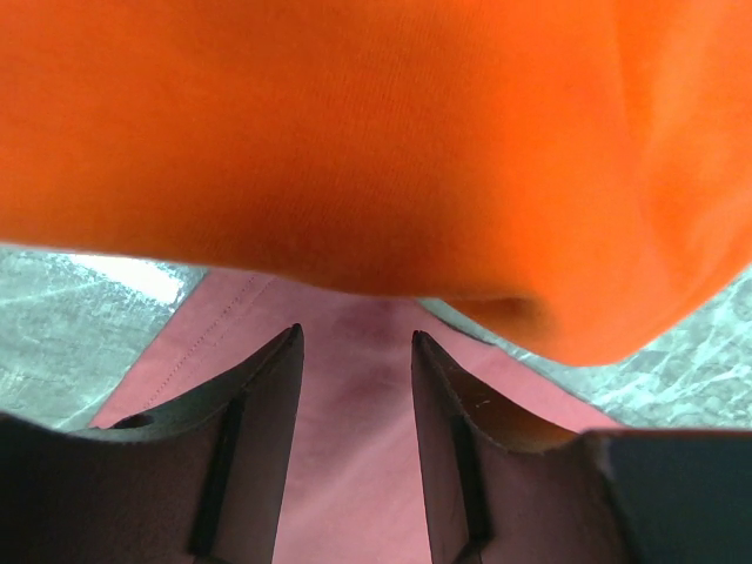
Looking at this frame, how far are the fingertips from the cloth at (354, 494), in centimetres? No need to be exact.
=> 11
